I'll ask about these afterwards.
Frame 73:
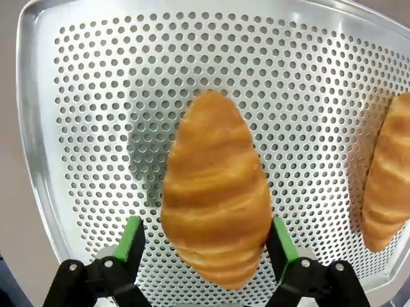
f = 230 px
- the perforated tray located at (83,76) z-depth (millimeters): 131
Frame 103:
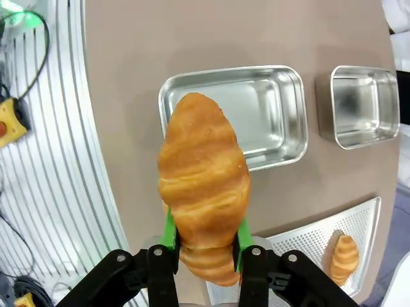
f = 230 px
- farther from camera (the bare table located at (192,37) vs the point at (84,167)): point at (84,167)
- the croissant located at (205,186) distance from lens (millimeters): 114
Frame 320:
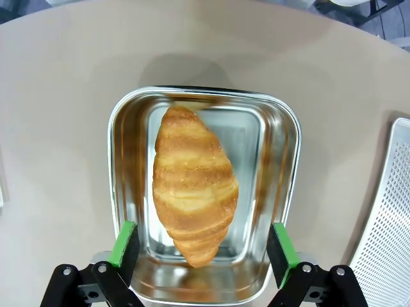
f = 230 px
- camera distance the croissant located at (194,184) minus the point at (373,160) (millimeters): -46
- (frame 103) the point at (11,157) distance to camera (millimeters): 398
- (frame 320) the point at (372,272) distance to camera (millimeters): 261
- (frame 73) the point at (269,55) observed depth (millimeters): 133
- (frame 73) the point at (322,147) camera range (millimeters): 157
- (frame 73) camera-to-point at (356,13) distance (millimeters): 120
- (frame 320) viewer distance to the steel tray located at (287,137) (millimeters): 154
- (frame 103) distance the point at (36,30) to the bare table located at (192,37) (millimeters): 369
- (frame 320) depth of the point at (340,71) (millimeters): 180
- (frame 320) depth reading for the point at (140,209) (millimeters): 206
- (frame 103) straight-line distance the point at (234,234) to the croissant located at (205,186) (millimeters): 34
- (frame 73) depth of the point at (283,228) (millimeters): 122
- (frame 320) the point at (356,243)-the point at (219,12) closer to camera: point at (219,12)
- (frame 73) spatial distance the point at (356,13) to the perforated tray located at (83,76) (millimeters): 199
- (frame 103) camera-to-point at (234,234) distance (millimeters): 122
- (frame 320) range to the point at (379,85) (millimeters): 182
